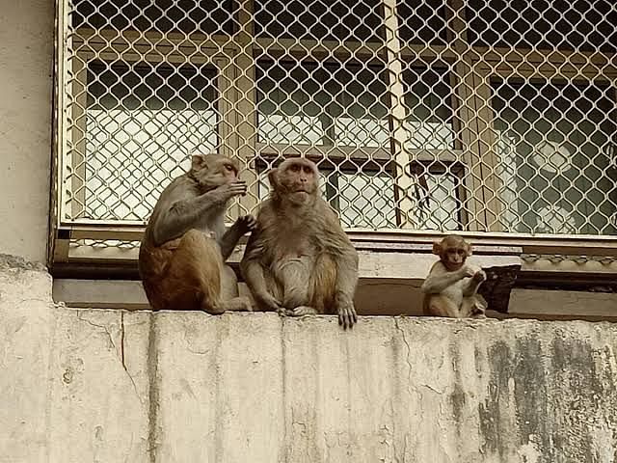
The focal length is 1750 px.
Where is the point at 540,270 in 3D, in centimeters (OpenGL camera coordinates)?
(136, -23, -1030)

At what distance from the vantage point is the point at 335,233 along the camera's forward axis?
29.3ft

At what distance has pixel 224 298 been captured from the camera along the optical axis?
856 centimetres

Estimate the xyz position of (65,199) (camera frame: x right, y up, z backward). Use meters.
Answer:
(-1.29, 0.17, -9.27)

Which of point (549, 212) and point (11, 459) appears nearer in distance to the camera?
point (11, 459)

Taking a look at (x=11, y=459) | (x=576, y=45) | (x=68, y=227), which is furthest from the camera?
(x=576, y=45)

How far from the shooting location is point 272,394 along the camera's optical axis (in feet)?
26.4

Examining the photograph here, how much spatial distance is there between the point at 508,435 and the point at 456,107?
3123mm

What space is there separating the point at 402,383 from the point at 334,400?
0.34 meters

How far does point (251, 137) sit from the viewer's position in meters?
10.2

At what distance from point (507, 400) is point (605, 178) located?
9.63 feet

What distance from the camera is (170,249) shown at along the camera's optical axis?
8.66 m

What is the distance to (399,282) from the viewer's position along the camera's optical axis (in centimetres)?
1000

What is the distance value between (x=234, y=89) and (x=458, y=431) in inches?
124

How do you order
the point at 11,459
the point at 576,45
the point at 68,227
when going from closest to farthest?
the point at 11,459 → the point at 68,227 → the point at 576,45

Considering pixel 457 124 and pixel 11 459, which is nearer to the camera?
pixel 11 459

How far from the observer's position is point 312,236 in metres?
8.98

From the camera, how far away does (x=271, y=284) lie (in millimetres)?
8969

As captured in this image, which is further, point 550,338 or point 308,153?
point 308,153

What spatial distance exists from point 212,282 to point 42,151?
2.42 meters

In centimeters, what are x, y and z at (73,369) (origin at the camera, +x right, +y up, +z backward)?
(-106, -63, -793)

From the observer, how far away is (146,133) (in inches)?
410

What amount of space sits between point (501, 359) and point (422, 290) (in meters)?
1.36
